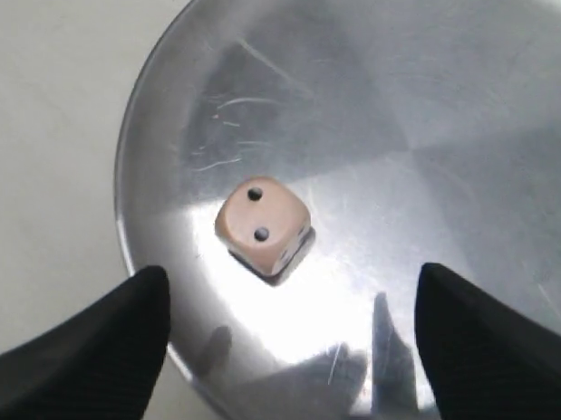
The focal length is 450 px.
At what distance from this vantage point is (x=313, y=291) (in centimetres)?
18.4

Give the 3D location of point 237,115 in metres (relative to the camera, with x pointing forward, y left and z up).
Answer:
(0.212, 0.020, 0.045)

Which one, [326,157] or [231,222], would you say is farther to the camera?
[326,157]

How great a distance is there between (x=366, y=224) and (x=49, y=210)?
0.471 ft

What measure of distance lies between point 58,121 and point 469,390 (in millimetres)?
213

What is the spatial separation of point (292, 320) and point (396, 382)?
0.045 meters

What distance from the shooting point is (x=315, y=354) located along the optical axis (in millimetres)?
176

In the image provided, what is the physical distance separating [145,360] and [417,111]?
16.1 cm

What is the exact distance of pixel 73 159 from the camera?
21.4cm

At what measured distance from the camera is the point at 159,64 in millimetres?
220

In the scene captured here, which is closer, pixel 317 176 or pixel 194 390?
pixel 194 390

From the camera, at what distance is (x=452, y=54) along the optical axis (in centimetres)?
21.6

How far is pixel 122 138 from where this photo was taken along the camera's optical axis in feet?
0.686

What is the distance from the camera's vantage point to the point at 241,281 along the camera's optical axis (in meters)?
0.187

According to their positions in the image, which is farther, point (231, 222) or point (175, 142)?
point (175, 142)

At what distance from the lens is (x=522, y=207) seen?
0.621 ft

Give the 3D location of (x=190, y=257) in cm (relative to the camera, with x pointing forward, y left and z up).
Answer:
(19.1, 3.8, -2.0)

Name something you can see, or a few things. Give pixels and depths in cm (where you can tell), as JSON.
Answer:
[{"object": "die", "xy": [261, 226]}, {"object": "steel plate", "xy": [425, 103], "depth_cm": 20.8}]
